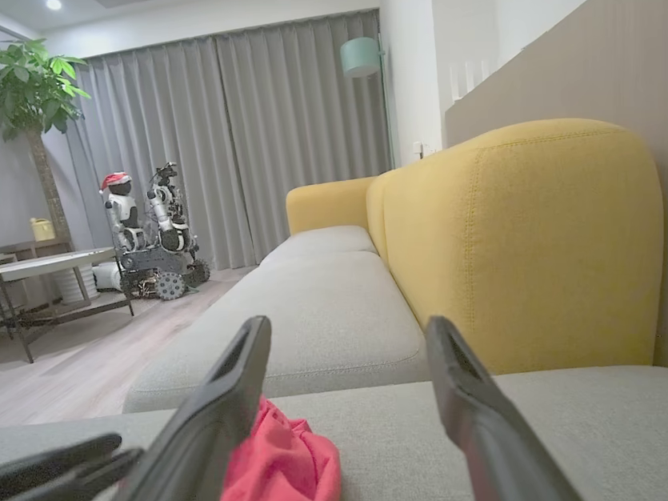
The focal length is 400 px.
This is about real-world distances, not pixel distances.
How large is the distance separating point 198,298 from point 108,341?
2.575 feet

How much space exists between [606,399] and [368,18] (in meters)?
3.930

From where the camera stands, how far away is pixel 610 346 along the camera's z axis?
561 mm

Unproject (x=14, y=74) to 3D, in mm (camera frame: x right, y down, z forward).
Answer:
(-2190, -1204, 2821)

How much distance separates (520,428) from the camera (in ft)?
0.225

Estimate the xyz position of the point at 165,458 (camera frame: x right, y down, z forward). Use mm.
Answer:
(-29, 36, 65)

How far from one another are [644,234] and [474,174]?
24.8 cm

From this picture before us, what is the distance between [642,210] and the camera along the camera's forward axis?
53.0cm

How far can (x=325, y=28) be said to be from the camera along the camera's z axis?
3.678 metres

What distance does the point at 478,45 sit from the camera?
1.781 metres

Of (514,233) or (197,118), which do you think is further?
(197,118)

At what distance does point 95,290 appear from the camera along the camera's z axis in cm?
335.7

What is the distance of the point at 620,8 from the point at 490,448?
2.693ft

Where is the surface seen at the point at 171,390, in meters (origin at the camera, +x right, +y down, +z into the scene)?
(-0.273, 0.235, 0.645)

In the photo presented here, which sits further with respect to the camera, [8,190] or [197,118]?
[197,118]

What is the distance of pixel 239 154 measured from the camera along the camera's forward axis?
12.465 ft

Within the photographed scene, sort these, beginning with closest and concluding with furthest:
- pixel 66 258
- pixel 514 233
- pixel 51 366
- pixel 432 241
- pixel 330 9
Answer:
pixel 514 233, pixel 432 241, pixel 51 366, pixel 66 258, pixel 330 9

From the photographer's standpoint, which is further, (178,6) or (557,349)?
(178,6)

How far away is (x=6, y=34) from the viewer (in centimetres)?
322.2

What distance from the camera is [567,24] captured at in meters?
0.792

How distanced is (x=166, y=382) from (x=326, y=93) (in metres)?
3.469

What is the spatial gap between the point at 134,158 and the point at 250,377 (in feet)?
13.981

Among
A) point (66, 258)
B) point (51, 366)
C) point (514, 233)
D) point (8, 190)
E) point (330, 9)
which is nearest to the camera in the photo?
point (514, 233)
